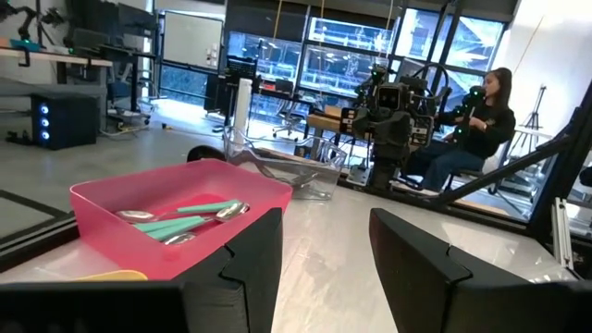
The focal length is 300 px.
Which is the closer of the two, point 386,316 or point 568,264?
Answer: Point 386,316
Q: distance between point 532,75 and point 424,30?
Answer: Around 1.40 m
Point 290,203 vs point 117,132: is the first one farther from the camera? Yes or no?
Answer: No
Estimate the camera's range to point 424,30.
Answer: Around 3.90 m
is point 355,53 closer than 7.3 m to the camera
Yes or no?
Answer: Yes
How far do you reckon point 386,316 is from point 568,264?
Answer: Around 0.48 m
